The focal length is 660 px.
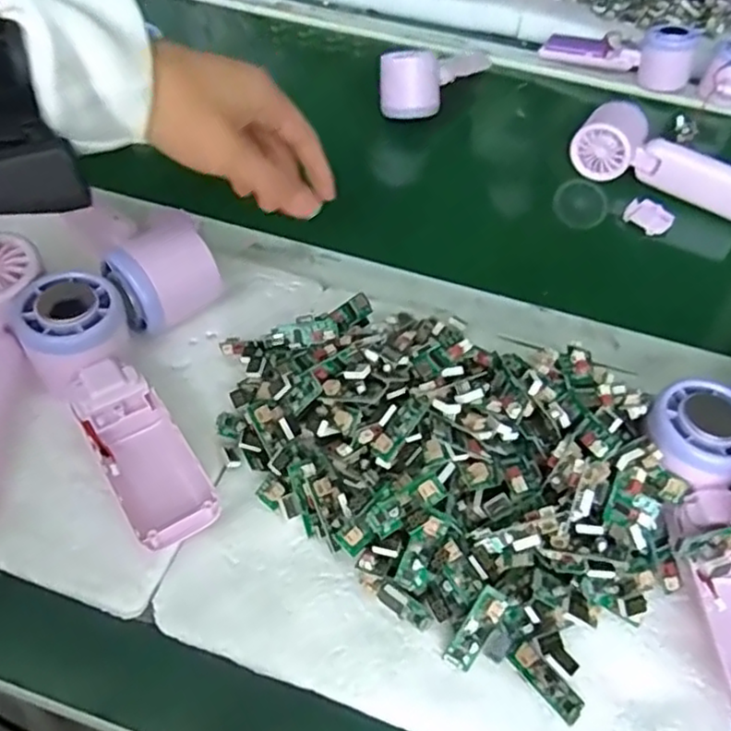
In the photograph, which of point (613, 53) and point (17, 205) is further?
point (613, 53)

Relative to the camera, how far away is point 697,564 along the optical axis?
324 millimetres

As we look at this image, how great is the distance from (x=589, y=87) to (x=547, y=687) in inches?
26.11

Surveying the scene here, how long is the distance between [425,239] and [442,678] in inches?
23.39

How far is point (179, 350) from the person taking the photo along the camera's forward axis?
416mm

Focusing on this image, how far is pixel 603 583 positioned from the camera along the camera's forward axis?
32.0cm

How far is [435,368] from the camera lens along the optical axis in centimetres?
35.3

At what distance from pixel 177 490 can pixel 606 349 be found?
0.985 feet

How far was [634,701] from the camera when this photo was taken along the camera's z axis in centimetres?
30.7

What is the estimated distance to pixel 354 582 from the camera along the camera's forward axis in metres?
0.330

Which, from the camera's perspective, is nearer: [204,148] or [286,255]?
[204,148]

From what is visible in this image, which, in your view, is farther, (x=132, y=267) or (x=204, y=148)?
(x=132, y=267)

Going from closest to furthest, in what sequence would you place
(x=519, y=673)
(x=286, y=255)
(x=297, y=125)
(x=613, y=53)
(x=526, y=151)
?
(x=519, y=673) < (x=297, y=125) < (x=286, y=255) < (x=613, y=53) < (x=526, y=151)

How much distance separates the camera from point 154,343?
0.415 m

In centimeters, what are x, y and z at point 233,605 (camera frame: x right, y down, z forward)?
(-6.4, 11.5, 31.9)

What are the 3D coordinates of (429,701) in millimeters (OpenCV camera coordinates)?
(29, 152, 302)

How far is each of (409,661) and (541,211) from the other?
2.164 ft

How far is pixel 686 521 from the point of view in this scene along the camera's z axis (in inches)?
13.35

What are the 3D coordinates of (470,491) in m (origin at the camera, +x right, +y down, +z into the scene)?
(0.053, 0.064, 0.340)

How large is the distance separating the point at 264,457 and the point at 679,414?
221 mm

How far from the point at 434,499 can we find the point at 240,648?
0.114 meters

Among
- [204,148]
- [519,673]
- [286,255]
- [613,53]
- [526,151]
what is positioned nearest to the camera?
[519,673]

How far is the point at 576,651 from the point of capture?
31.7 cm
